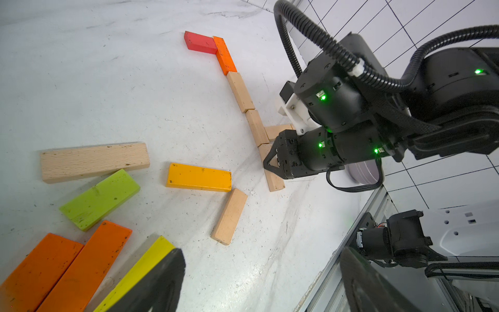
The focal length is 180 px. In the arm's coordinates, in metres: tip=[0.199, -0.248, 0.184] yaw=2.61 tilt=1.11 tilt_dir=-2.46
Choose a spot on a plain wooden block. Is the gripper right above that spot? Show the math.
Plain wooden block: at (224, 230)
Going straight down, the gripper lands at: (179, 260)
Offset right in the image ~ 0.049 m
Offset up in the image ~ 0.035 m
Image right, in the arm's axes = (cos(yaw), sin(yaw)) = (cos(2.61), sin(2.61)) = (-0.862, 0.507)
Image up, in the arm's axes = (-sin(yaw), cos(yaw)) = (-0.507, -0.862)
Move = offset right * image right + offset up * image up = 0.049 * (-0.862, 0.507) + 0.035 * (-0.507, -0.862) = (-0.060, -0.005) m
Goal = tip + move = (0.199, -0.248) + (-0.060, -0.005) = (0.139, -0.253) m
Length of the move = sqrt((-0.060)**2 + (-0.005)**2) = 0.060 m
Lined up (within 0.02 m)? 0.060 >= 0.02, so no
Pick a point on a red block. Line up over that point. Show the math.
Red block: at (201, 43)
Going straight down, the gripper lands at: (179, 260)
Offset right in the image ~ -0.039 m, ignoring height (the point only appears right of the landing spot because of the viewpoint)
Offset up in the image ~ 0.361 m
Image right, in the arm's axes = (cos(yaw), sin(yaw)) = (cos(2.61), sin(2.61)) = (-0.862, 0.507)
Image up, in the arm's axes = (-sin(yaw), cos(yaw)) = (-0.507, -0.862)
Move = offset right * image right + offset up * image up = -0.039 * (-0.862, 0.507) + 0.361 * (-0.507, -0.862) = (-0.149, -0.331) m
Goal = tip + move = (0.199, -0.248) + (-0.149, -0.331) = (0.050, -0.579) m
Length of the move = sqrt((-0.149)**2 + (-0.331)**2) = 0.363 m
Already lined up (within 0.02 m)? 0.363 >= 0.02, so no
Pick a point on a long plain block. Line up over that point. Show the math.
Long plain block: at (71, 164)
Going straight down, the gripper lands at: (179, 260)
Offset right in the image ~ -0.127 m
Offset up in the image ~ 0.081 m
Image right, in the arm's axes = (cos(yaw), sin(yaw)) = (cos(2.61), sin(2.61)) = (-0.862, 0.507)
Image up, in the arm's axes = (-sin(yaw), cos(yaw)) = (-0.507, -0.862)
Move = offset right * image right + offset up * image up = -0.127 * (-0.862, 0.507) + 0.081 * (-0.507, -0.862) = (0.068, -0.134) m
Goal = tip + move = (0.199, -0.248) + (0.068, -0.134) = (0.267, -0.382) m
Length of the move = sqrt(0.068**2 + (-0.134)**2) = 0.150 m
Already lined up (within 0.02 m)? 0.150 >= 0.02, so no
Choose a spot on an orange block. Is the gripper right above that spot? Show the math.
Orange block: at (70, 296)
Going straight down, the gripper lands at: (179, 260)
Offset right in the image ~ -0.087 m
Offset up in the image ~ -0.026 m
Image right, in the arm's axes = (cos(yaw), sin(yaw)) = (cos(2.61), sin(2.61)) = (-0.862, 0.507)
Image up, in the arm's axes = (-sin(yaw), cos(yaw)) = (-0.507, -0.862)
Move = offset right * image right + offset up * image up = -0.087 * (-0.862, 0.507) + (-0.026) * (-0.507, -0.862) = (0.088, -0.022) m
Goal = tip + move = (0.199, -0.248) + (0.088, -0.022) = (0.287, -0.270) m
Length of the move = sqrt(0.088**2 + (-0.022)**2) = 0.091 m
Lined up (within 0.02 m)? 0.091 >= 0.02, so no
